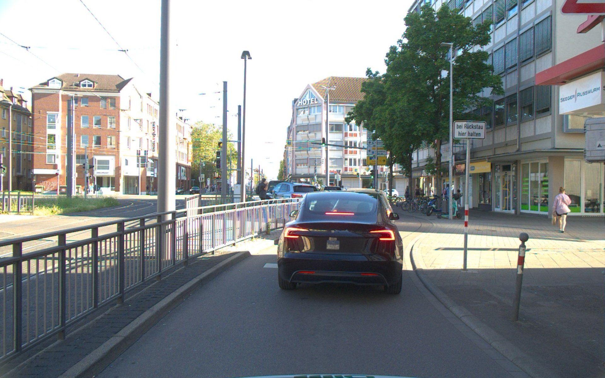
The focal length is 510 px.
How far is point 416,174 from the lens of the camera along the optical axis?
45.6 meters

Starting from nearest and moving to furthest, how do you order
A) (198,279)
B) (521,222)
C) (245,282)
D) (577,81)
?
(198,279) → (245,282) → (577,81) → (521,222)

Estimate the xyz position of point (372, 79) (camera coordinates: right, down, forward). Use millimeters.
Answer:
(4907, -7650, 38385)

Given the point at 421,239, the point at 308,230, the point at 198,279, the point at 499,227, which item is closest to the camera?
the point at 308,230

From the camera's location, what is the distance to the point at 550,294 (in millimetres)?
7194

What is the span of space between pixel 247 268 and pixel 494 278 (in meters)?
4.32

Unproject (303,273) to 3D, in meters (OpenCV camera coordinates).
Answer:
(-0.05, 1.13, 6.87)

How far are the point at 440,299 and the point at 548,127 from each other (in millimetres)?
22233

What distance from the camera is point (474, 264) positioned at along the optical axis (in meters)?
10.3

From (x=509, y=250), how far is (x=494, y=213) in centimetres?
1811

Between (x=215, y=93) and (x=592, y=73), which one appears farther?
(x=215, y=93)

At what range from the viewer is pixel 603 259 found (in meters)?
10.8

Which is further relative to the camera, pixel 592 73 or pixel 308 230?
pixel 592 73

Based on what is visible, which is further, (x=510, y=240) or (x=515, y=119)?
(x=515, y=119)

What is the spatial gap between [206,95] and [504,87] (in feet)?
60.1

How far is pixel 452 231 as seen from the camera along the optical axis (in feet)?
57.5

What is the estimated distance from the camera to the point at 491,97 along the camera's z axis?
110ft

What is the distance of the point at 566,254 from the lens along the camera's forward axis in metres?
11.8

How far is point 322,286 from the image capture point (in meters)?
7.52

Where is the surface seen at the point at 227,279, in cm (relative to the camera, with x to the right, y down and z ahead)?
(-131, 146, 835)

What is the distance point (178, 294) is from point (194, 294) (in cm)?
43

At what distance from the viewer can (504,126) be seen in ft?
103

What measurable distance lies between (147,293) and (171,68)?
469 centimetres
